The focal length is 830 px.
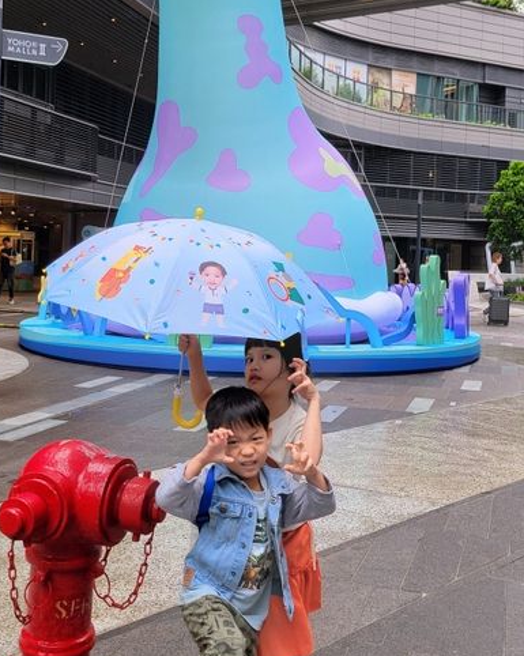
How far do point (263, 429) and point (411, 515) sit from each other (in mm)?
3070

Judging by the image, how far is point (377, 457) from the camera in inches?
270

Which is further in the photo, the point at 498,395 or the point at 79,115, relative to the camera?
the point at 79,115

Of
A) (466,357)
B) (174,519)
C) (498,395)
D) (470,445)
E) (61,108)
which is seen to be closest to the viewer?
(174,519)

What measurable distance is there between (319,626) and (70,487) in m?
1.60

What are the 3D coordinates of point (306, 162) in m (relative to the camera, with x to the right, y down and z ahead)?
(0.70, -2.56, 12.70)

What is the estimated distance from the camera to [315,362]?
438 inches

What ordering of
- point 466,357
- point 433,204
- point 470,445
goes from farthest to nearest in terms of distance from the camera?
1. point 433,204
2. point 466,357
3. point 470,445

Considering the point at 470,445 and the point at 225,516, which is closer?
the point at 225,516

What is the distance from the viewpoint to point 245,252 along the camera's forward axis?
350cm

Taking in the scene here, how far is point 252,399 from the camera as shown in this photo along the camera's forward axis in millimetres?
2667

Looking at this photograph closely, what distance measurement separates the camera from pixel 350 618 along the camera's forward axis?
390cm

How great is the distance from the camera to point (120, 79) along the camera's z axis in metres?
28.7

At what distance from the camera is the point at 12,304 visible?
75.8 feet

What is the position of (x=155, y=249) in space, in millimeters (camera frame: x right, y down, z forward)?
(-439, -324, 3399)

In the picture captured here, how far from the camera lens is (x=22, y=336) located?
13023 mm

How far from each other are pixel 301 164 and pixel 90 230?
10.3 m

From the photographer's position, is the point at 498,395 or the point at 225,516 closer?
the point at 225,516

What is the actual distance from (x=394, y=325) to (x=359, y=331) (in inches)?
46.7

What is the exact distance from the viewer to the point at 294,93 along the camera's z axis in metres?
13.2

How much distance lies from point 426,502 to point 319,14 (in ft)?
71.2

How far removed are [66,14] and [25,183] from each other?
178 inches

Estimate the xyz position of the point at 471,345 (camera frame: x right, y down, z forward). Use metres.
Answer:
(3.28, 0.26, 13.16)
